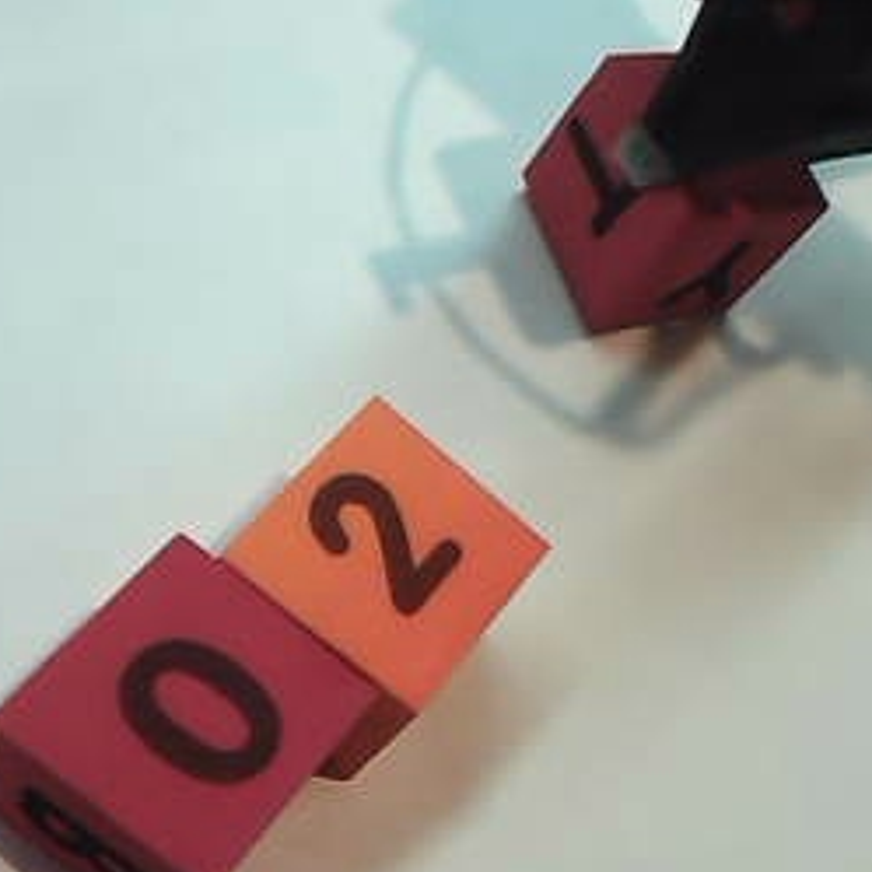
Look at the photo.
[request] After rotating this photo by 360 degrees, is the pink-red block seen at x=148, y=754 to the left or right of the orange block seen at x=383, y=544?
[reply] left
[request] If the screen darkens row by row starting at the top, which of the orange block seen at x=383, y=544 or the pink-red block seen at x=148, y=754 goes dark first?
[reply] the orange block
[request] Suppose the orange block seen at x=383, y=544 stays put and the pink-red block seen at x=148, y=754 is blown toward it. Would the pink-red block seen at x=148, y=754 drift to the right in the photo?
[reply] yes
